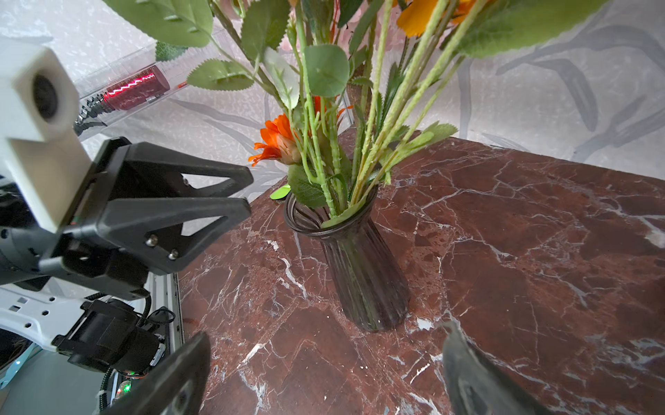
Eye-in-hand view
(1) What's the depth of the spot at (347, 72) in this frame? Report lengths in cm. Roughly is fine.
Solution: The spot at (347, 72) sits about 16 centimetres away.
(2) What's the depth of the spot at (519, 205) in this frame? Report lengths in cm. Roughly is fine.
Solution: The spot at (519, 205) sits about 38 centimetres away.
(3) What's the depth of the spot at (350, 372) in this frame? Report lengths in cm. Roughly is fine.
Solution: The spot at (350, 372) sits about 31 centimetres away.
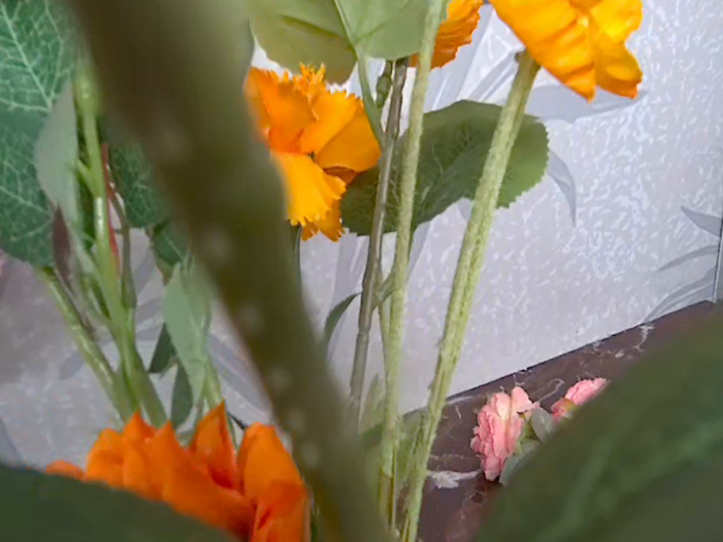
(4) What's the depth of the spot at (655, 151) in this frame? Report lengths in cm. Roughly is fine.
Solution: The spot at (655, 151) sits about 72 centimetres away.
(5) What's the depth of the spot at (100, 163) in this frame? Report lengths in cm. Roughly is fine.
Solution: The spot at (100, 163) sits about 15 centimetres away.
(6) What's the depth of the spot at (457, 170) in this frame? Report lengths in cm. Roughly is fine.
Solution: The spot at (457, 170) sits about 22 centimetres away.
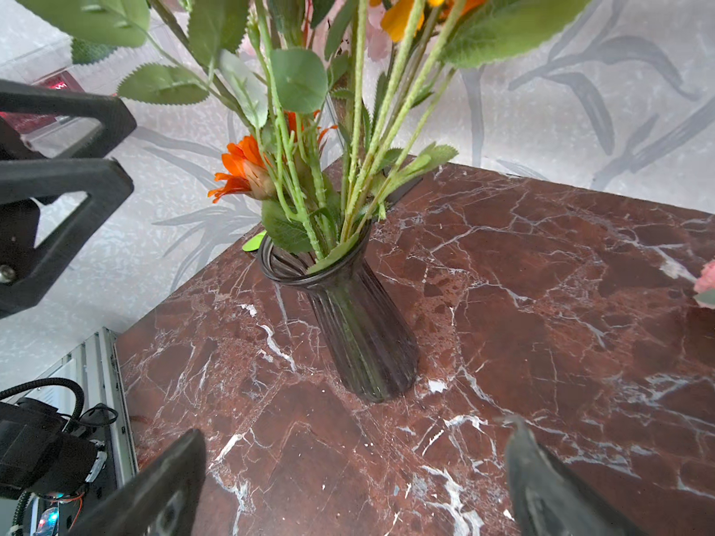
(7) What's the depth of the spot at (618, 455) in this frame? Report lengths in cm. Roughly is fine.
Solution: The spot at (618, 455) sits about 26 centimetres away.
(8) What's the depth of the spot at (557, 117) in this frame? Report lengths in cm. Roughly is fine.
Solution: The spot at (557, 117) sits about 46 centimetres away.
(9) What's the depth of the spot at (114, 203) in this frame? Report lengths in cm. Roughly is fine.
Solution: The spot at (114, 203) sits about 14 centimetres away.
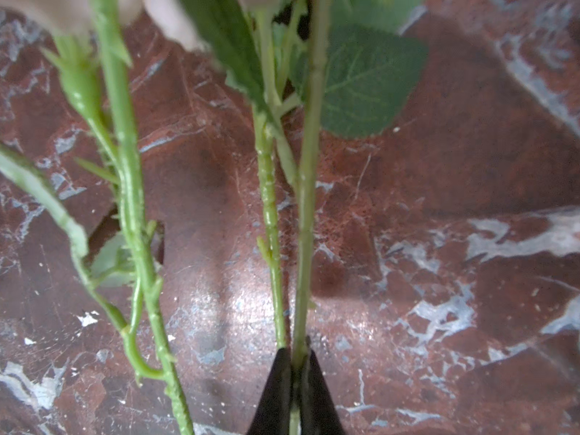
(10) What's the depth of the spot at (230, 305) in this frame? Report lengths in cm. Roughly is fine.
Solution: The spot at (230, 305) sits about 12 centimetres away.
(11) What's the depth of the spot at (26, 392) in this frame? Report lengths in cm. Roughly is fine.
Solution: The spot at (26, 392) sits about 17 centimetres away.
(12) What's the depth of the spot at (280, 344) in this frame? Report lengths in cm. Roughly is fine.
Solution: The spot at (280, 344) sits about 12 centimetres away.
